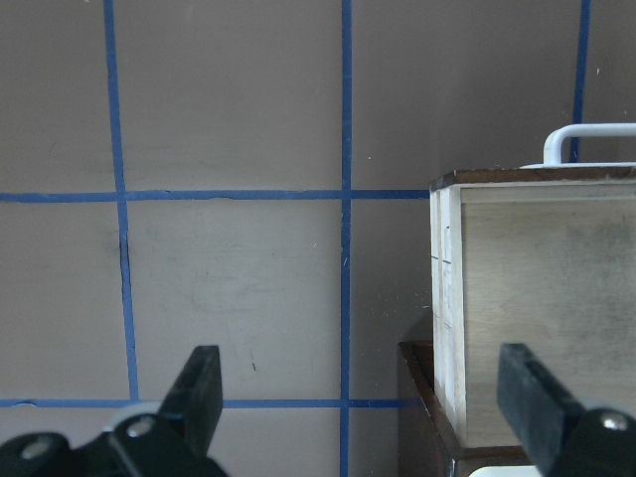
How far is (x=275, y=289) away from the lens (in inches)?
19.89

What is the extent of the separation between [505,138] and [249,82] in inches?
10.64

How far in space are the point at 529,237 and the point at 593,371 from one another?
0.421 feet

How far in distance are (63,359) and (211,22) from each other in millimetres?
397

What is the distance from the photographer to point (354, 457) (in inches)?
21.02

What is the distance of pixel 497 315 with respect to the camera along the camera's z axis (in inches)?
15.05

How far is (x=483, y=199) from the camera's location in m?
0.344

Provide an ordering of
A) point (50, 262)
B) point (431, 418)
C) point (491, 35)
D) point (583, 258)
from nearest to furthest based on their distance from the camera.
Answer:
point (431, 418) → point (583, 258) → point (491, 35) → point (50, 262)

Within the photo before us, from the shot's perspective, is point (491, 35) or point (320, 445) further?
point (320, 445)

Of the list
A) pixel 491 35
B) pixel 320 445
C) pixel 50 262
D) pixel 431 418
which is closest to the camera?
pixel 431 418

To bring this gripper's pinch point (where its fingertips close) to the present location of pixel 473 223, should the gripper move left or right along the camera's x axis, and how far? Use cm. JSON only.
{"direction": "right", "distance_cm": 10.1}

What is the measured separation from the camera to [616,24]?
46.7cm

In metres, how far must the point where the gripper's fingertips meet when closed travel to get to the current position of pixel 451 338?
0.224

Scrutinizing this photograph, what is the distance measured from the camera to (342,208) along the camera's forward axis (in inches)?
19.40

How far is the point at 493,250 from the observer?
0.369 metres

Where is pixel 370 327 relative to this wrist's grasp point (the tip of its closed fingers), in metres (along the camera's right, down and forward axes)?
(0.037, 0.060, 0.353)

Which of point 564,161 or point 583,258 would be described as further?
point 564,161

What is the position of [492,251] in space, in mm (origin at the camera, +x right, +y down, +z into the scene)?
(132, 11, 369)

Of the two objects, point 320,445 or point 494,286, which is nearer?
point 494,286

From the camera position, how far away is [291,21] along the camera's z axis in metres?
0.465

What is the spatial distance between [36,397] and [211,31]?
44.5 centimetres

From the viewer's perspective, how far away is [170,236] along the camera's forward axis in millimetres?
496

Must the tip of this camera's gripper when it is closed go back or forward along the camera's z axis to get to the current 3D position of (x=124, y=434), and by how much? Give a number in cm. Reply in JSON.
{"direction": "back", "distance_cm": 6.4}

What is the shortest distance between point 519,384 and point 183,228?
0.425 m

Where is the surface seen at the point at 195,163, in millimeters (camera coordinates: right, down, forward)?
(-136, -78, 485)

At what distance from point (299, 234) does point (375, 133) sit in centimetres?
13.2

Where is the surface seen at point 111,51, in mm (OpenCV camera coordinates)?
(-216, -189, 468)
